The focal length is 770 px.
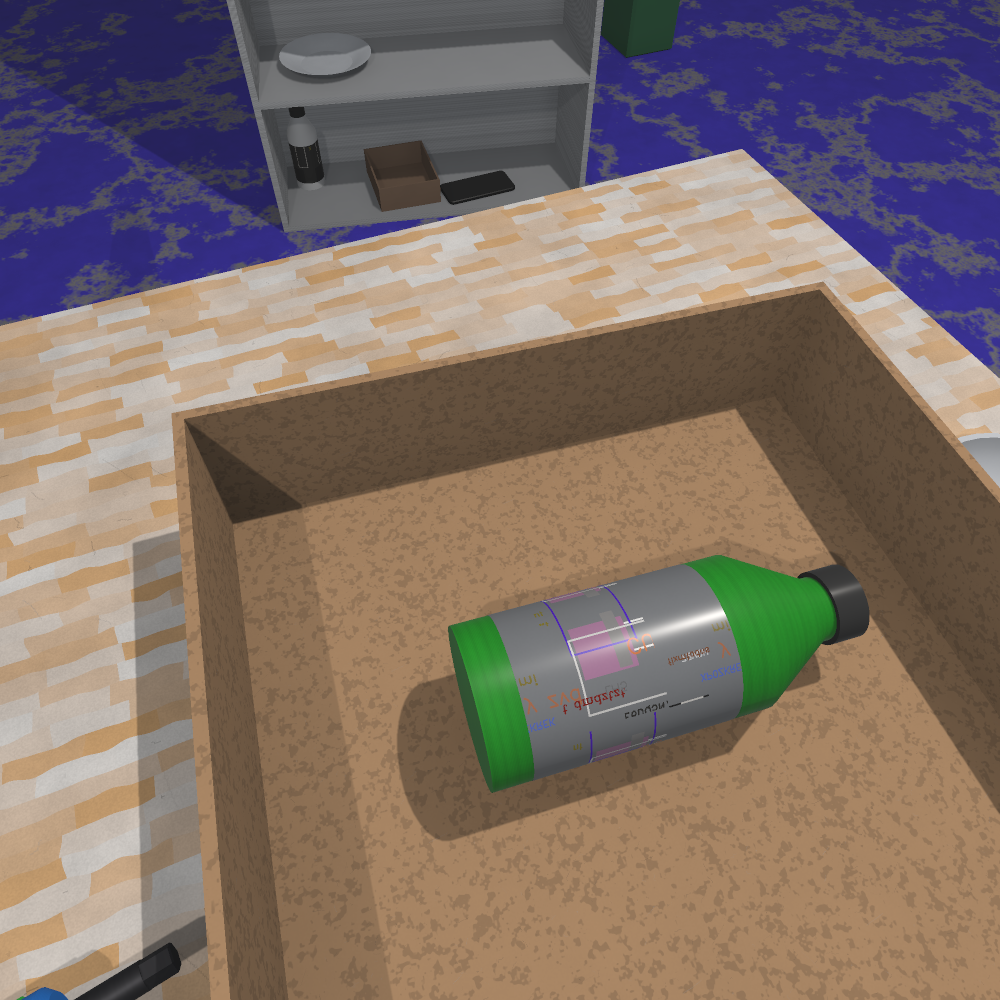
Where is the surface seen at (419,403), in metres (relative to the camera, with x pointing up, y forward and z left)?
(0.043, 0.346, 0.036)

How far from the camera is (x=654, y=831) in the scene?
0.948 ft

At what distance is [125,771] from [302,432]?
6.02 inches

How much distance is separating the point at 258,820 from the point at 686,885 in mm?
155

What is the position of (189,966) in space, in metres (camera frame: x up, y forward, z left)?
(-0.160, 0.265, 0.106)

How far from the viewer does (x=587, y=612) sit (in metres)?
0.276

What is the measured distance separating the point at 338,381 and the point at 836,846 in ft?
0.870

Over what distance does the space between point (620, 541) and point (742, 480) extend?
2.92 inches

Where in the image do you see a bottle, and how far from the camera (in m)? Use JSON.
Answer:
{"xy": [641, 660], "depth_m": 0.266}

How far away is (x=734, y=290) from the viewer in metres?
0.480

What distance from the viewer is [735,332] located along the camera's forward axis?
0.371 metres

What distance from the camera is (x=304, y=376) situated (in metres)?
0.433

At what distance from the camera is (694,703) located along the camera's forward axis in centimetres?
27.1

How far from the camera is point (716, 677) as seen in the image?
0.270 meters

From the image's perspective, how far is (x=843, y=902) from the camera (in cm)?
27.5

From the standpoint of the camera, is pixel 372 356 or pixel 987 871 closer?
pixel 987 871

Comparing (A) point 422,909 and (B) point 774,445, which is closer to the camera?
(A) point 422,909

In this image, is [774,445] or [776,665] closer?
[776,665]
